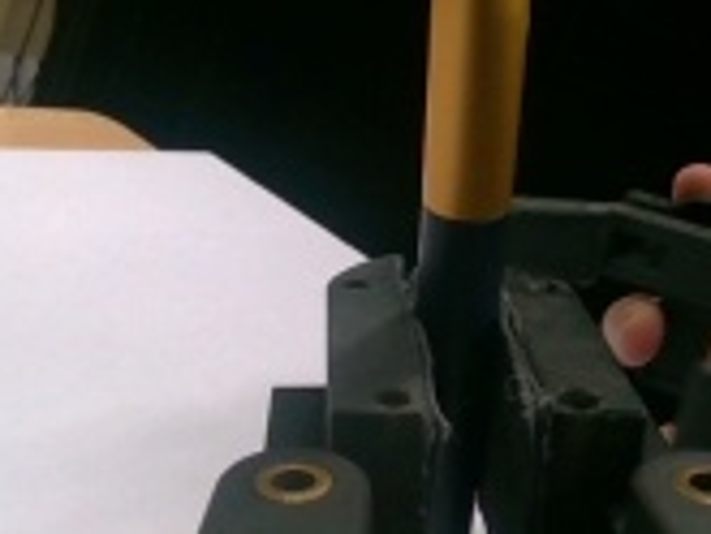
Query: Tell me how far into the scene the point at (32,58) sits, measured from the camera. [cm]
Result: Approx. 187.6 cm.
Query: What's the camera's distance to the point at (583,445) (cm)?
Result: Approx. 7.9 cm.
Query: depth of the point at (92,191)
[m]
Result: Approx. 0.503 m.
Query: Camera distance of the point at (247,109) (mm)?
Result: Approx. 1383 mm.
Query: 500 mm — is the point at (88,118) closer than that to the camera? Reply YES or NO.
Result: NO.
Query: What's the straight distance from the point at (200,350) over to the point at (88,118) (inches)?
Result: Approx. 12.9 in.
